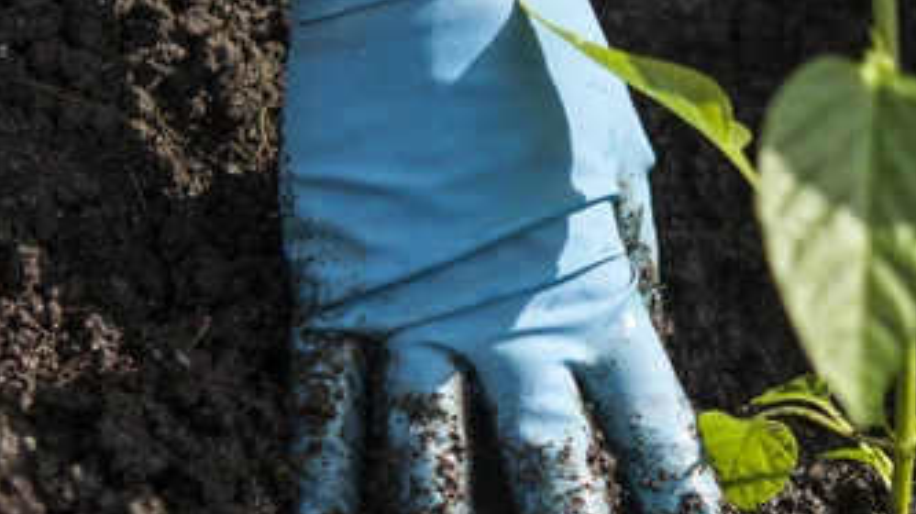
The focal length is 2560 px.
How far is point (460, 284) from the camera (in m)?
0.746
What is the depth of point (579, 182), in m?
0.753
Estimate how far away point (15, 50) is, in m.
0.784
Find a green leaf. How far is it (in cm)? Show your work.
Position in the image: (865, 218)
Endpoints: (865, 424), (867, 59)
Size in pixels = sqrt((867 - 865)^2 + (424 - 59)^2) = 365 px
True size ≈ 8.0 cm
Depth = focal length * true size / size in pixels = 2560 * 8.0 / 365 = 56.1 cm
